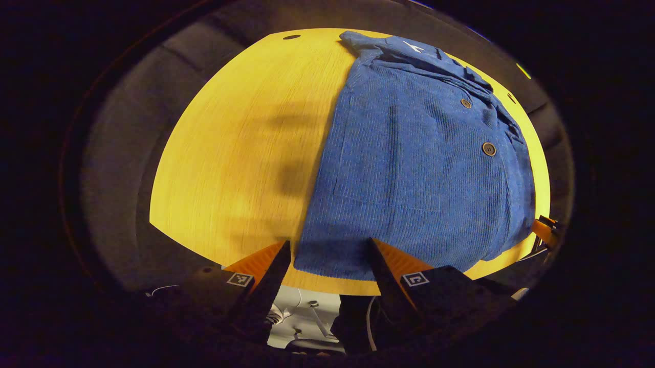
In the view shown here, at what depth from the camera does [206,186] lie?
0.541ft

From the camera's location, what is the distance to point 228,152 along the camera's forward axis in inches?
6.62

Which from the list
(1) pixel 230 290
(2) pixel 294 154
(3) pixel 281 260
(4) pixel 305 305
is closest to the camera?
(1) pixel 230 290

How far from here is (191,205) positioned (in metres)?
0.16

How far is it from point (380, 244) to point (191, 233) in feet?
0.77

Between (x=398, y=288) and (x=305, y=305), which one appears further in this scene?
(x=305, y=305)

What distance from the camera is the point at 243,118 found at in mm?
174

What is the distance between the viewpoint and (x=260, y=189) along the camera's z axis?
158 millimetres

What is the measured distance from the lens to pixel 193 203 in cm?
16.4

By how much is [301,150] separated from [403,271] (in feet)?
0.49

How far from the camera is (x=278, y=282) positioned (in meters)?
0.11

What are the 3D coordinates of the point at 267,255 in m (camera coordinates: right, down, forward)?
(-0.047, 0.060, 0.113)

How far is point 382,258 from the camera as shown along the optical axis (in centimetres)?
10.7

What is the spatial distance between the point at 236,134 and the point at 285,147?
76mm

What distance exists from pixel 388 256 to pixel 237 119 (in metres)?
0.24

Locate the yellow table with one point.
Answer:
[230, 168]

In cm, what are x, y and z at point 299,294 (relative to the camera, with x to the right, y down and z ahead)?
(-16.3, 71.0, 76.3)

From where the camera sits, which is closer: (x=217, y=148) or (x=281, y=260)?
(x=281, y=260)
